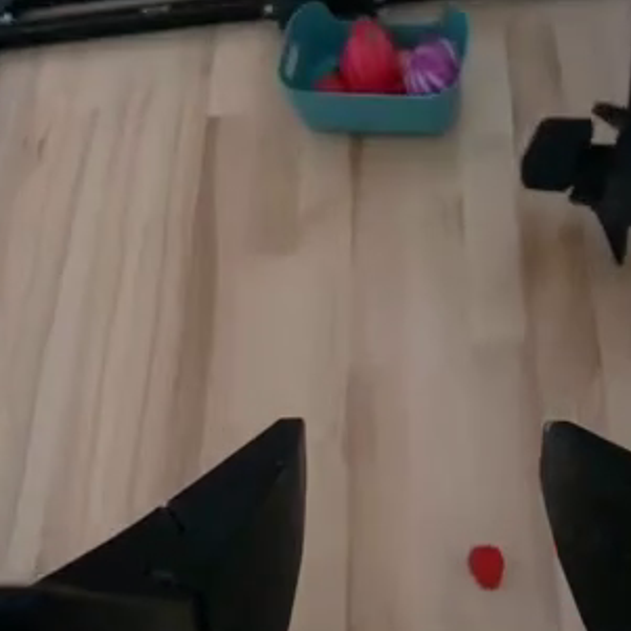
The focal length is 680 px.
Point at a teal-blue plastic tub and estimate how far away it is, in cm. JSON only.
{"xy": [336, 112], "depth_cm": 57.5}
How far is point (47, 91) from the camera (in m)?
0.683
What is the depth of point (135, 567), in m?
0.061
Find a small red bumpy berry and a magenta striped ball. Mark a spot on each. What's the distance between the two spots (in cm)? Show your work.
Small red bumpy berry: pixel (485, 558), depth ≈ 44.0 cm
Magenta striped ball: pixel (432, 59), depth ≈ 55.2 cm
Offset in the image plane ≈ 37.1 cm
Depth offset = 55.2 − 44.0 = 11.2 cm
Total distance = √(offset in the image plane² + depth offset²) = √(37.1² + 11.2²) = 38.8 cm
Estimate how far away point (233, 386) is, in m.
0.528
